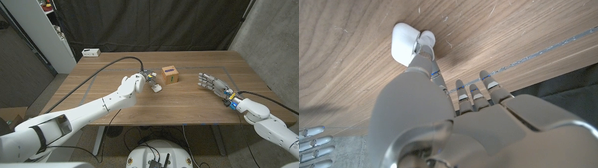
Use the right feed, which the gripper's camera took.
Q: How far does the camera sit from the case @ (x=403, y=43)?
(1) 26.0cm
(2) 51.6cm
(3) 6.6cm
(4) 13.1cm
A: 4
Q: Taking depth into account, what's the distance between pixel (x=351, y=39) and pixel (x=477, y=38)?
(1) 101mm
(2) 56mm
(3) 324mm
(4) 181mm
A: 4
